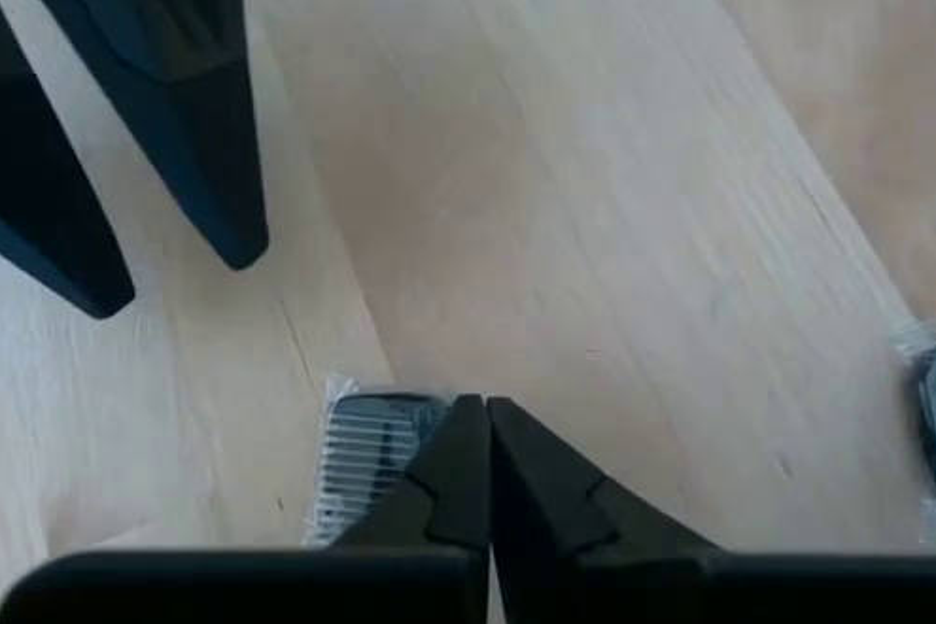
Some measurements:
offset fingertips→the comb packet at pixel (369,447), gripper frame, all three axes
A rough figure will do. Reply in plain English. 1 in left, 1 in down and 1 in forward in the hand's frame.
